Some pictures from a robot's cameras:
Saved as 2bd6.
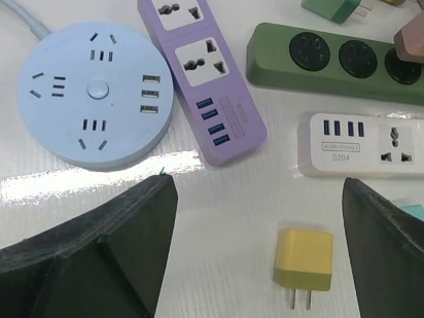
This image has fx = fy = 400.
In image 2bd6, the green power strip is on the right.
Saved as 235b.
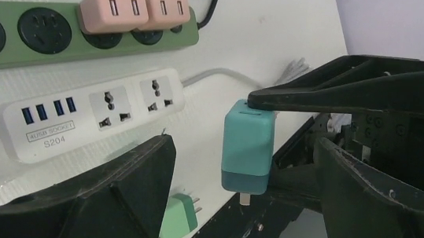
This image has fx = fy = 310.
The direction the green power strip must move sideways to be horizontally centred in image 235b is right.
